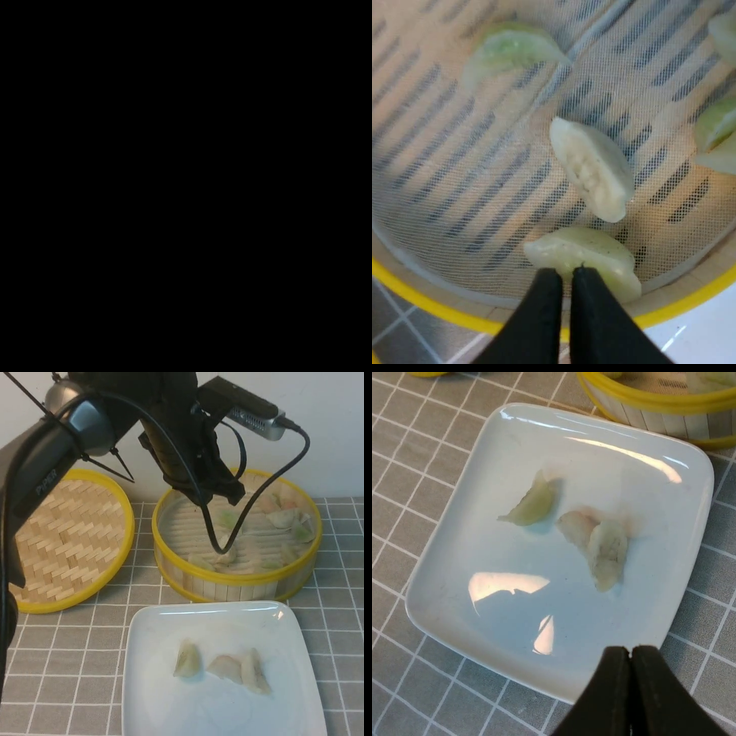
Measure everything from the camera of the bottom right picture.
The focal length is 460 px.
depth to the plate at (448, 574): 44 cm
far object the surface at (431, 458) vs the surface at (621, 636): the surface at (431, 458)
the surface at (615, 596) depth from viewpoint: 38 cm
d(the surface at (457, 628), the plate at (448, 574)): 5 cm
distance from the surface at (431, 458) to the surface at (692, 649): 33 cm
